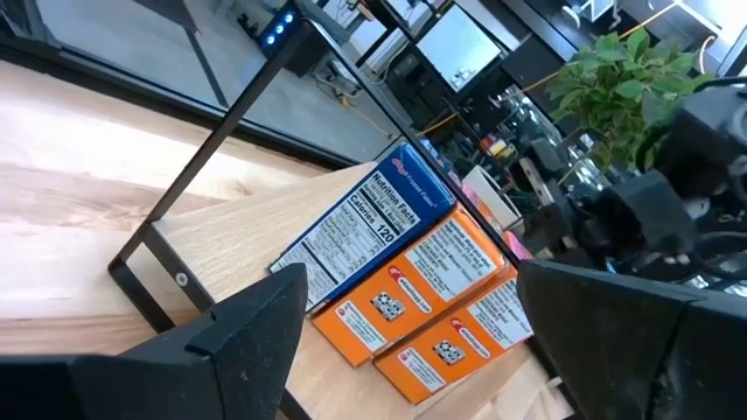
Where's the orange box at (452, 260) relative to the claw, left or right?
Right.
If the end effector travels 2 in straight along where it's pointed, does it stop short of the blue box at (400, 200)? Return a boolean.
True
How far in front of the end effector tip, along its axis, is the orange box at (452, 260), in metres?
About 0.078 m.
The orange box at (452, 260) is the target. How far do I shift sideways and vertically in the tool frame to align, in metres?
Right by 0.029 m; down by 0.036 m.
